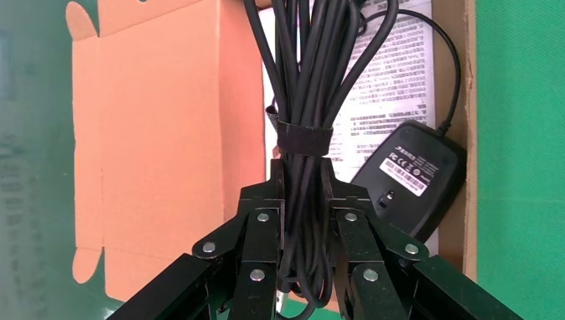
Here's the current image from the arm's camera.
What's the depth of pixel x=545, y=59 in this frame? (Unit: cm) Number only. 19.3
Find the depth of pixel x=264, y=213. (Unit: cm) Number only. 12.5
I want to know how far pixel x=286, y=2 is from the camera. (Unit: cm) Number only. 13.7
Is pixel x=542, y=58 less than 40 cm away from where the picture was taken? yes
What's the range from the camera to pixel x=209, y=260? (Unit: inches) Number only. 4.0
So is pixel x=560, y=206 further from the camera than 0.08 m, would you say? yes
